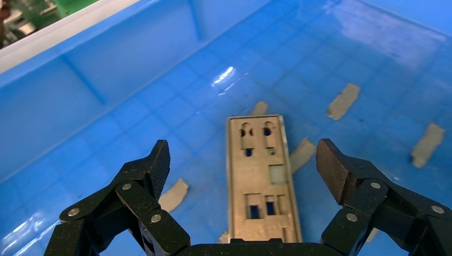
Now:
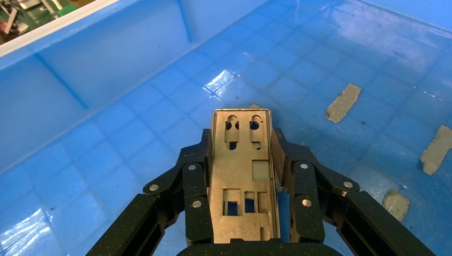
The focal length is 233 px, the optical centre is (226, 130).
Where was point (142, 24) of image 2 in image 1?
[156, 25]
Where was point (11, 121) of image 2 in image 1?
[38, 117]
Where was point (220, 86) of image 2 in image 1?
[229, 83]
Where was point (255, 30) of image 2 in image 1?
[260, 29]
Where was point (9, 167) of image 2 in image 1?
[35, 159]
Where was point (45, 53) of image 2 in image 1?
[70, 53]
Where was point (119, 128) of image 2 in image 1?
[135, 123]
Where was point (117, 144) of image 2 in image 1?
[134, 138]
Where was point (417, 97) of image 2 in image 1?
[411, 96]
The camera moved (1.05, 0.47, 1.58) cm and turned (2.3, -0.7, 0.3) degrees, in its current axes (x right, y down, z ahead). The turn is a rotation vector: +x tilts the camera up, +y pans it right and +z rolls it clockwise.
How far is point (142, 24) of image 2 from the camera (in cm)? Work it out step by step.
Same point in image 1: (156, 25)
Lens distortion: small
With the camera's turn undone = (156, 25) rotated by (-2.3, 0.7, -0.3) degrees = (160, 37)
Parallax in x = 160 - 142 = 18 px
Pixels from centre = 160 - 226 = -66 px
Depth = (focal length * move right - pixels from centre * move ahead) / parallax = (233 * 1.05 - (-66) * 1.58) / 18 = (244.65 - (-104.28)) / 18 = 348.93 / 18 = 19.4 cm
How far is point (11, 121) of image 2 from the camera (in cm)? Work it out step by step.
Same point in image 1: (38, 117)
Lens distortion: small
With the camera's turn undone = (38, 117) rotated by (-2.3, 0.7, -0.3) degrees = (43, 127)
Parallax in x = 43 - 11 = 32 px
Pixels from centre = 43 - 226 = -183 px
Depth = (focal length * move right - pixels from centre * move ahead) / parallax = (233 * 1.05 - (-183) * 1.58) / 32 = (244.65 - (-289.14)) / 32 = 533.79 / 32 = 16.7 cm
